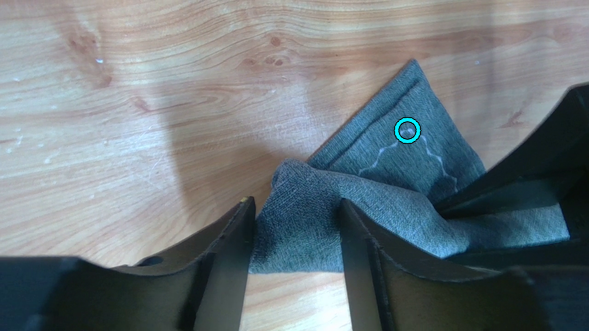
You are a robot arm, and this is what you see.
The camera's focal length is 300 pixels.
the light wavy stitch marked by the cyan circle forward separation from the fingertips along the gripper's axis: 6.4 cm
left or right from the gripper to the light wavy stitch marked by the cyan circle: Right
